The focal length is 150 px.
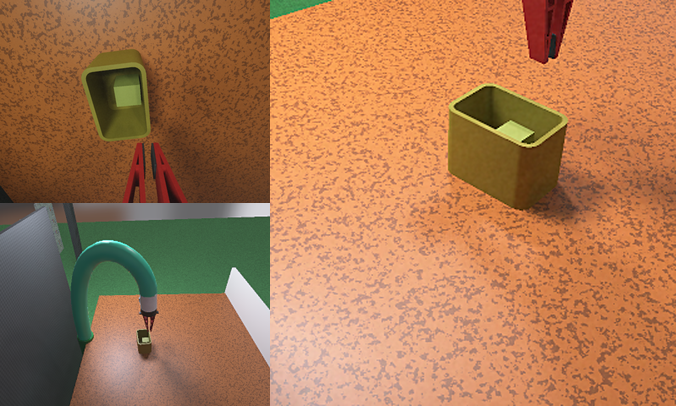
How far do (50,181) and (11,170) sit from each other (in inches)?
3.40

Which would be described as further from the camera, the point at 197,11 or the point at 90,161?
the point at 90,161

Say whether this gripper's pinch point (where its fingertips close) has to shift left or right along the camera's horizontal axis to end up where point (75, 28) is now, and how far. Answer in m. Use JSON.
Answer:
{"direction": "left", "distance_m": 0.090}

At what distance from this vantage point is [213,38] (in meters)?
0.204

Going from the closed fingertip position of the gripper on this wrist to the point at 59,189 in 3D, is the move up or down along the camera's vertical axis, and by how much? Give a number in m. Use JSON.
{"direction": "down", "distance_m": 0.180}

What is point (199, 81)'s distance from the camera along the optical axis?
0.773 feet

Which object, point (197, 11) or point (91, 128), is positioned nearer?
point (197, 11)

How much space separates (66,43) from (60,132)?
0.544ft

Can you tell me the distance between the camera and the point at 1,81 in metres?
0.225

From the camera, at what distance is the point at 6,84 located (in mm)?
228

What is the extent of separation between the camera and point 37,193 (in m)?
0.376

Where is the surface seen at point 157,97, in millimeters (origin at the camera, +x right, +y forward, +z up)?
(38, 247, 7)

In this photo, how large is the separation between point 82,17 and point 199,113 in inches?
9.39

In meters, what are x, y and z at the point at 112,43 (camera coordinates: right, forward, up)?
(-0.031, 0.203, 0.081)

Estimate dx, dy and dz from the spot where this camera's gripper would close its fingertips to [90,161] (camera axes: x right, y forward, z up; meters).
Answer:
(-0.110, 0.190, -0.088)

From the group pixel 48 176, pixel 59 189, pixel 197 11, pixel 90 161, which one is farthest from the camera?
pixel 59 189

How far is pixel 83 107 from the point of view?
25.3cm

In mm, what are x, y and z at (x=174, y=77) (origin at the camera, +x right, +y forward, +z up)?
(62, 231, 38)

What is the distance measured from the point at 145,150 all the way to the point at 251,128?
214 millimetres

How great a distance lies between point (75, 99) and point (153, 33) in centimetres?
16.0

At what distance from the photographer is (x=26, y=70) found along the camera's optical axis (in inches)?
8.58

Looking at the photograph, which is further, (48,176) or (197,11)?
(48,176)

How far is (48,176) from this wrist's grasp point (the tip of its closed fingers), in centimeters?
32.9

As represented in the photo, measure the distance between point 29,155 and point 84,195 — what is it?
180 millimetres

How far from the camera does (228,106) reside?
0.261 metres

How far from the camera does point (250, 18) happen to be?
0.193 meters

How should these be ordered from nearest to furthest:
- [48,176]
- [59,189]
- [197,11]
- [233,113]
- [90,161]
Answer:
[197,11] < [233,113] < [90,161] < [48,176] < [59,189]
